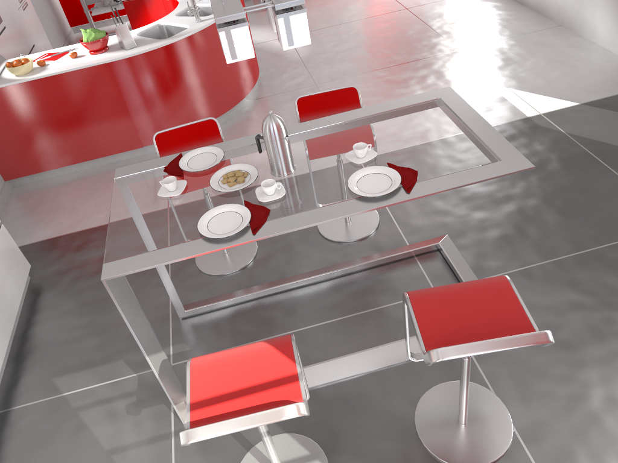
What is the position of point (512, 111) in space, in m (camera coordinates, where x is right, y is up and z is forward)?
(1.65, 0.97, 4.33)

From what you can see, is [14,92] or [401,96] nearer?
[14,92]

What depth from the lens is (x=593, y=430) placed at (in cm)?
226

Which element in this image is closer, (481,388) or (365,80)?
(481,388)

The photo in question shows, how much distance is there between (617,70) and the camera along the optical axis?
15.0 feet

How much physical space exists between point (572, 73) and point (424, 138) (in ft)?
10.1

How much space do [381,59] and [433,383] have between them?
3870mm

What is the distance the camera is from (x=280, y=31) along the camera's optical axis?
181cm

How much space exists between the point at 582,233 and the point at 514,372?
1111 mm

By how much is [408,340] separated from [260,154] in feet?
3.48

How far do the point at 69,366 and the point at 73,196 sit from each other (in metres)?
1.83

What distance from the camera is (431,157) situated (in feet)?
7.33

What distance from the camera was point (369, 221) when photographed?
11.6ft

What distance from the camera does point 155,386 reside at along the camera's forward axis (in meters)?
2.79

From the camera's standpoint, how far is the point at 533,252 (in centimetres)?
311

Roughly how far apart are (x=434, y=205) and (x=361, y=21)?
3.74 meters

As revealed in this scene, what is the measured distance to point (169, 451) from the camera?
249 centimetres

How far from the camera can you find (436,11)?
20.7ft

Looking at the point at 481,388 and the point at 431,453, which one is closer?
the point at 431,453

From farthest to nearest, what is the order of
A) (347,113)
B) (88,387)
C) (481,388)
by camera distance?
(88,387), (347,113), (481,388)

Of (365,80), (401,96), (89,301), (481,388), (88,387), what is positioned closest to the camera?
(481,388)

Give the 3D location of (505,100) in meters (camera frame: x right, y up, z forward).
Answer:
(1.65, 1.09, 4.48)

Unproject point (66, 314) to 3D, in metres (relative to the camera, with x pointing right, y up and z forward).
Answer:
(-1.50, -0.52, 3.31)
